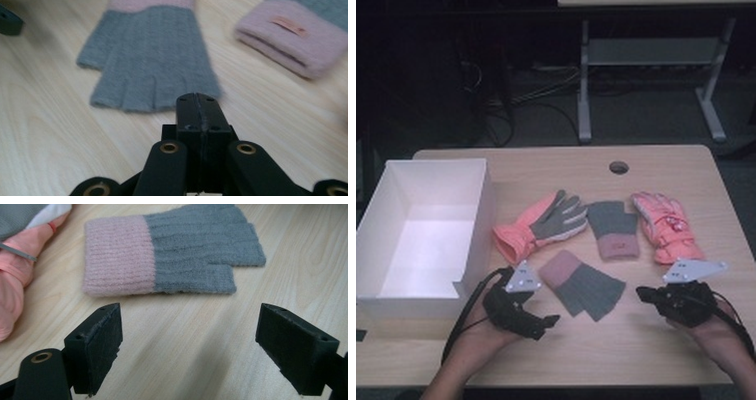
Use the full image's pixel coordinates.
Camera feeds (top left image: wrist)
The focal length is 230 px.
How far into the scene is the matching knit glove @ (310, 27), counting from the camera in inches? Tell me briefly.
About 7.0 in.
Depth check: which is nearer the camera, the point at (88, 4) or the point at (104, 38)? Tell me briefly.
The closer one is the point at (104, 38).
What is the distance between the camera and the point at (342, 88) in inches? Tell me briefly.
Depth: 6.6 in.
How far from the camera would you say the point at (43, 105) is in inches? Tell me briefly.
It's roughly 6.8 in from the lens.
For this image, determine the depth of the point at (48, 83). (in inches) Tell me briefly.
Its depth is about 7.2 in.
